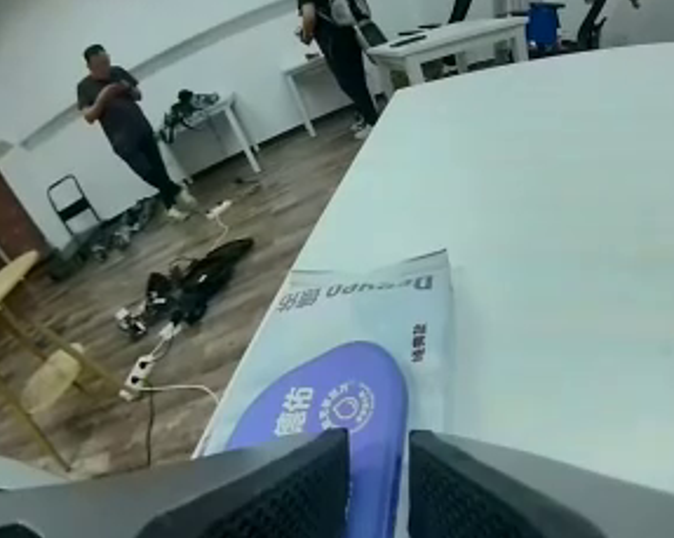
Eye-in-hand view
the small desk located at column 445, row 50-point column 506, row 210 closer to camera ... point column 506, row 210
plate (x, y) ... Can't see any plate.
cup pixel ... Not found.
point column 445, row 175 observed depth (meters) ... 0.31
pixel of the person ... column 118, row 120
